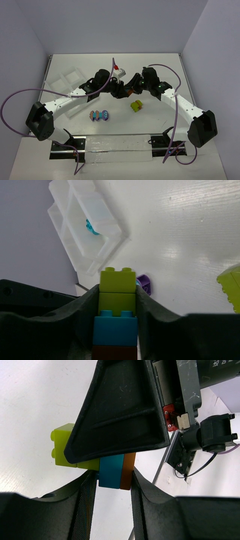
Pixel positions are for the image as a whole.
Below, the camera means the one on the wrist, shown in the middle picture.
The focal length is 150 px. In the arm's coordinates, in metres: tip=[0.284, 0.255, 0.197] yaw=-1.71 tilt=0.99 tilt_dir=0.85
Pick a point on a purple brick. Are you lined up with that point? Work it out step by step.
Purple brick: at (144, 284)
Where the gripper would land, going straight down: (203, 254)
Error right in the image ≈ -0.111 m
Error up in the image ≈ -0.097 m
Image right, in the arm's axes = (cos(yaw), sin(yaw)) = (cos(-1.71), sin(-1.71)) = (-0.139, -0.990)
Image up, in the arm's axes = (-sin(yaw), cos(yaw)) = (0.990, -0.139)
Move = error right × image right + error up × image up = -0.111 × (-0.139, -0.990) + (-0.097) × (0.990, -0.139) = (-0.081, 0.123) m
Target = tip + move = (0.284, 0.255) + (-0.081, 0.123) = (0.203, 0.378) m
Length of the move = √((-0.081)² + 0.123²) = 0.147 m
Lined up (within 0.02 m)? 0.147 ≥ 0.02, so no
